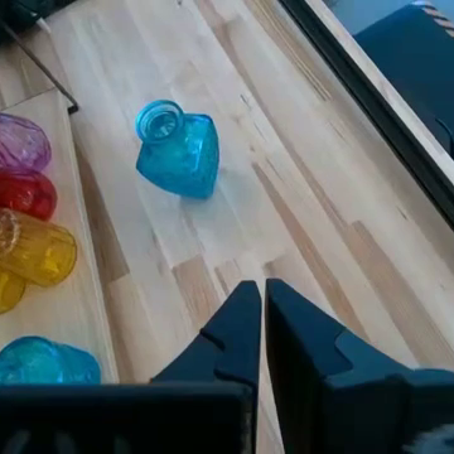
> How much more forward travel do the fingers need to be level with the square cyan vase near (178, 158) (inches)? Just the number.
11.4
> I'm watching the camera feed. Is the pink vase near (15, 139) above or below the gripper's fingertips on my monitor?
Above.
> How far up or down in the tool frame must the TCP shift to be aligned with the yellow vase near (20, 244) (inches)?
down 3.4
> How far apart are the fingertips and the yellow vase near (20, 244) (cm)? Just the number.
31.8
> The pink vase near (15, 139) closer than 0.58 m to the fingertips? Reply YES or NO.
YES.
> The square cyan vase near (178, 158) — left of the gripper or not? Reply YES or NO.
YES.
